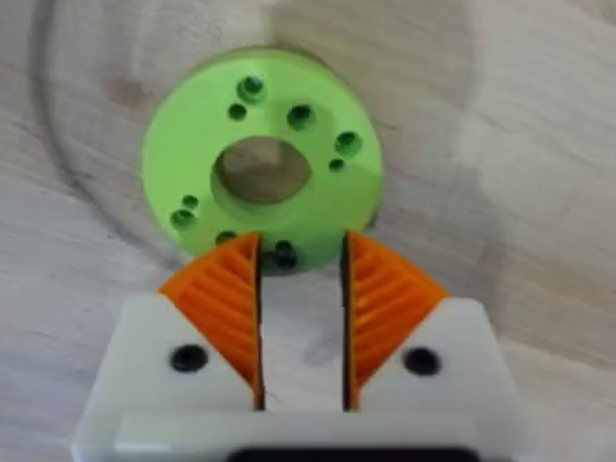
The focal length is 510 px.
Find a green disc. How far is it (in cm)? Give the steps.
Pixel: (263, 92)
Edges: (148, 130), (380, 187)
Size in pixels = √((380 − 148)² + (187 − 130)²) = 239 px
Real size ≈ 8.6 cm
Distance = focal length × real size / size in pixels = 510 × 8.6 / 239 = 18.4 cm
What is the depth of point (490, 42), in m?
0.183
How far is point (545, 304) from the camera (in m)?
0.243
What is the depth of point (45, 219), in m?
0.219
